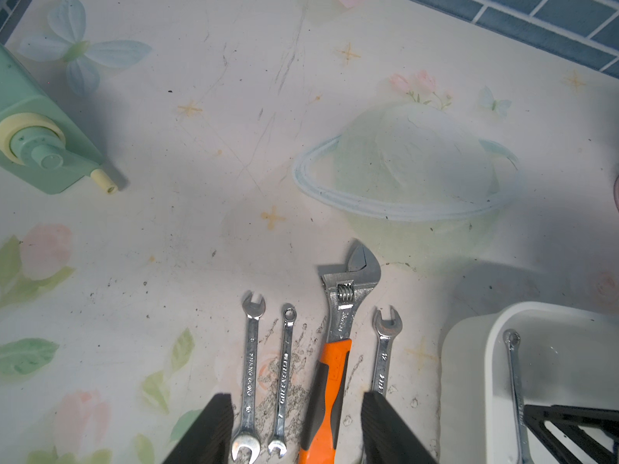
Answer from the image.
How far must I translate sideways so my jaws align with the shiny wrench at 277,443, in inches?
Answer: 0.6 inches left
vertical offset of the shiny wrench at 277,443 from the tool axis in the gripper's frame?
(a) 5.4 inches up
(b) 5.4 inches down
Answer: b
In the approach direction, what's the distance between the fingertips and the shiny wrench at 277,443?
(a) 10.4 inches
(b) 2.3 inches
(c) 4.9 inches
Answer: b
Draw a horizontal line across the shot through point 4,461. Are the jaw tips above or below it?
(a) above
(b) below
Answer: a
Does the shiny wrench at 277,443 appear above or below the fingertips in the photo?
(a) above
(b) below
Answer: b
